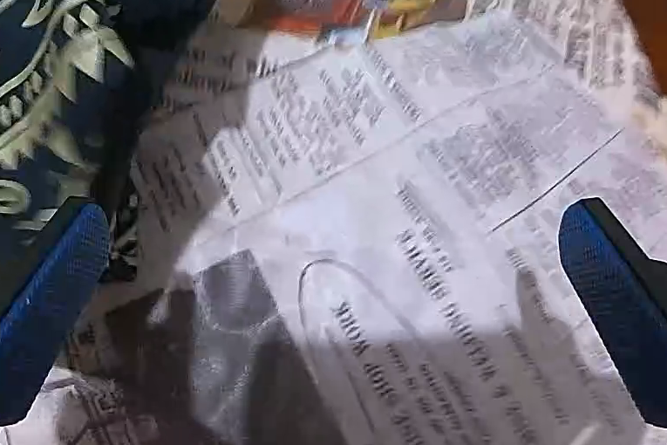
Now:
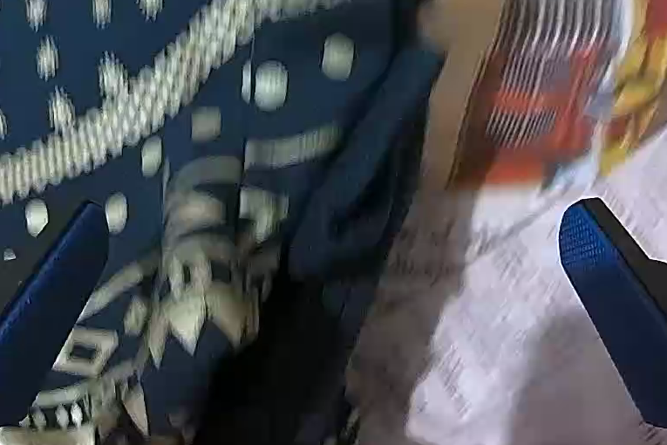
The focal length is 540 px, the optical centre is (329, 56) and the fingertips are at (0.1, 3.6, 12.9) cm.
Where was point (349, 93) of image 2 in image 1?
out of view
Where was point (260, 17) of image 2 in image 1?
out of view
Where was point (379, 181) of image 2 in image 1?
out of view
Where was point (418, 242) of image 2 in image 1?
[205, 61]
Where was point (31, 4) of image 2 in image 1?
out of view
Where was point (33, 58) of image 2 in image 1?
out of view
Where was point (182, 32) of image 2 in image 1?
out of view
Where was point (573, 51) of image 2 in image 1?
out of view
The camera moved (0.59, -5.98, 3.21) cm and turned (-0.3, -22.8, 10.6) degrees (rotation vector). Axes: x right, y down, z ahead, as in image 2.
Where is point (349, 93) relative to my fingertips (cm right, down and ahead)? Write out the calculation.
In image 1: out of view, so can't triangulate
Depth ≈ 14.3 cm
Right of the camera = (x − centre x) × depth ÷ focal length = (349 − 329) × 14.3 ÷ 540 = 0.5 cm
Down from the camera = (y − centre y) × depth ÷ focal length = (93 − 56) × 14.3 ÷ 540 = 1.0 cm
Offset = (right, down, depth) − fingertips = (0.5, 1.0, 14.3) − (0.1, 3.6, 12.9) = (0.4, -2.6, 1.4) cm
Is that point where the fingertips would close? no
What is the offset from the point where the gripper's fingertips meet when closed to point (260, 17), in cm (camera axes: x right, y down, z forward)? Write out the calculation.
In image 1: out of view, so can't triangulate
Depth ≈ 14.8 cm
Right of the camera = (x − centre x) × depth ÷ focal length = (260 − 329) × 14.8 ÷ 540 = -1.9 cm
Down from the camera = (y − centre y) × depth ÷ focal length = (17 − 56) × 14.8 ÷ 540 = -1.1 cm
Offset = (right, down, depth) − fingertips = (-1.9, -1.1, 14.8) − (0.1, 3.6, 12.9) = (-2.0, -4.7, 1.9) cm
Is that point where the fingertips would close? no
